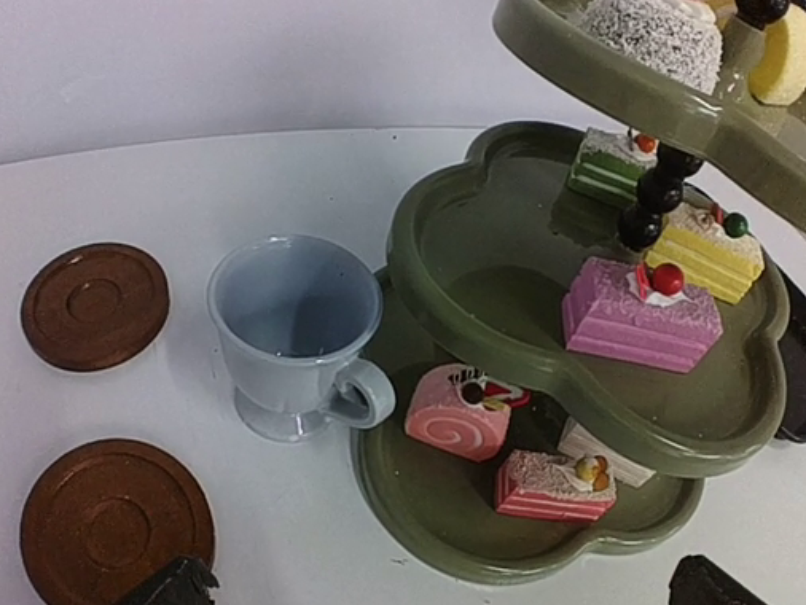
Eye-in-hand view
(1) What's the distance from my viewpoint to the olive-green three-tier stand?
Solution: 0.254 m
(2) What's the distance from my viewpoint to the pink roll?
Solution: 0.298 m
(3) What's the distance from my viewpoint to the pink cake located at (642, 312)?
Solution: 0.214 m
(4) What's the distance from my viewpoint to the pale blue cup?
Solution: 0.313 m
(5) What's the distance from my viewpoint to the pink slice located at (556, 489)?
Solution: 0.289 m
(6) What's the distance from my viewpoint to the yellow slice located at (706, 249)?
Solution: 0.269 m
(7) camera to the green cake located at (606, 166) distance pls
Solution: 0.304 m
